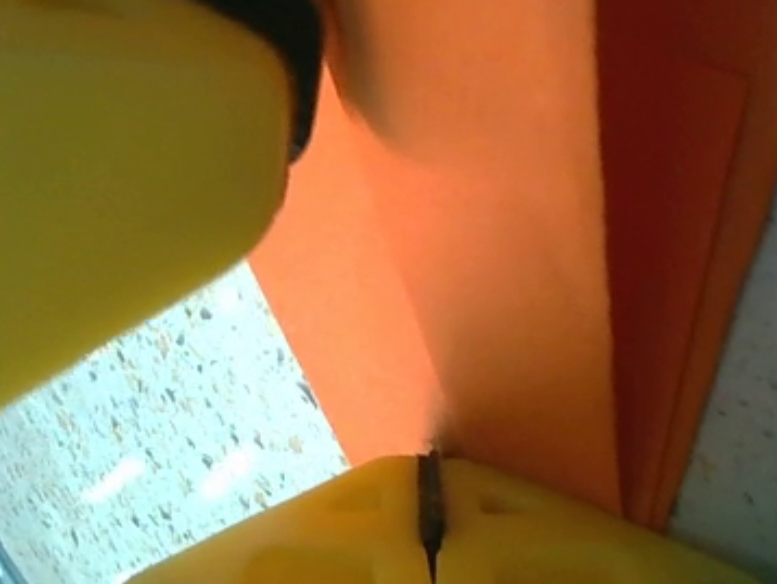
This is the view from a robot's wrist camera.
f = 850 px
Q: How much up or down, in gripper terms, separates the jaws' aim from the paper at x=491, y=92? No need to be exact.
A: 0.05 meters up
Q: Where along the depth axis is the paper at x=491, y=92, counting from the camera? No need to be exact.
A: 0.07 meters
